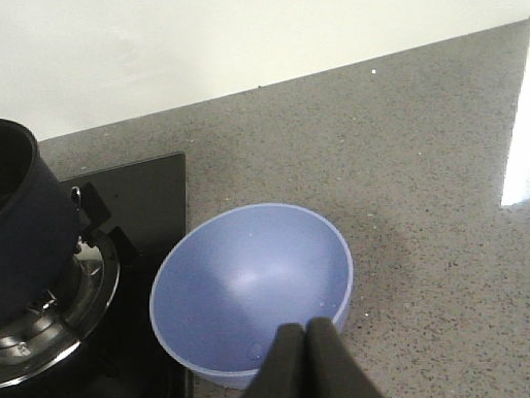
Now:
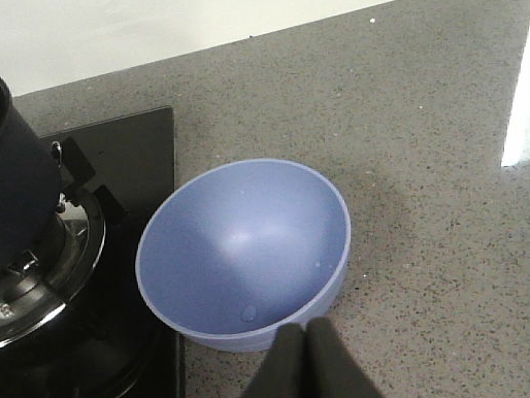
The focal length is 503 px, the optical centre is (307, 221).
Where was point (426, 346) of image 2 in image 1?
[426, 384]
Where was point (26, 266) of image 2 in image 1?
[45, 305]
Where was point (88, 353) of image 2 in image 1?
[100, 389]
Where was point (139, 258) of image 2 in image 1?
[153, 298]
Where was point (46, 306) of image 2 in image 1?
[62, 344]
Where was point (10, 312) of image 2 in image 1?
[27, 350]
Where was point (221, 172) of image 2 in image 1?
[230, 216]
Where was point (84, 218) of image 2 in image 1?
[98, 258]
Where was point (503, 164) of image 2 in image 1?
[498, 207]
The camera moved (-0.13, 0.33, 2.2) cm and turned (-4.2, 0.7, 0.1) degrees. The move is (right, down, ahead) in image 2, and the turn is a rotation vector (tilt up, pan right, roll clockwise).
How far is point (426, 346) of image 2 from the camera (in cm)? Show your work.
Match in image 1: (426, 384)
Lens distortion: small
Corrected for the turn = (426, 384) rotated by (4.2, -0.7, -0.1) degrees = (417, 344)
Disparity in x = 417 − 426 = -9 px, too small to triangulate
Depth by eye ≈ 35.2 cm
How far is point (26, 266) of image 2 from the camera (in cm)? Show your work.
Match in image 1: (45, 305)
Lens distortion: small
Corrected for the turn = (45, 305) rotated by (4.2, -0.7, -0.1) degrees = (40, 268)
Disparity in x = 40 − 26 = 14 px
Pixels from centre = 40 − 307 = -267 px
Depth = (focal length × move right − pixels from centre × move ahead) ÷ disparity = (503 × (-0.13) − (-267) × 2.2) ÷ 14 = (-65.39 − (-587.4)) ÷ 14 = 522.01 ÷ 14 = 37.3 cm
